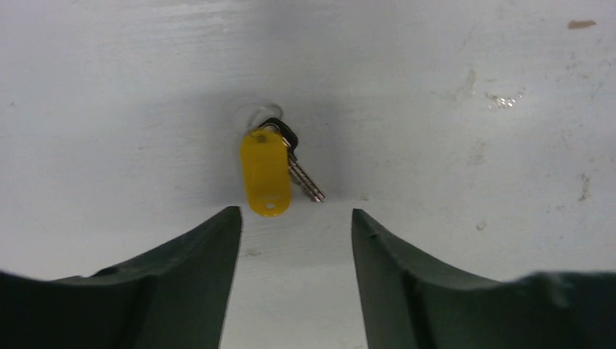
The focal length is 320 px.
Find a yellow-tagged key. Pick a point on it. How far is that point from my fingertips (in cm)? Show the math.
Where the fingertips would meet: pixel (295, 214), depth ≈ 14.9 cm
Yellow-tagged key: pixel (264, 148), depth ≈ 14.5 cm
Ahead = object depth − fingertip depth = 14.5 − 14.9 = -0.4 cm
Right of the fingertips ≈ -1.4 cm
Down from the fingertips ≈ -3.1 cm
Straight-line distance = √(ahead² + right² + down²) = √((-0.4)² + (-1.4)² + (-3.1)²) = 3.4 cm
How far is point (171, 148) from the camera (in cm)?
14.9
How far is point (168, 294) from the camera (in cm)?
7.3
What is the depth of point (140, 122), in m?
0.142
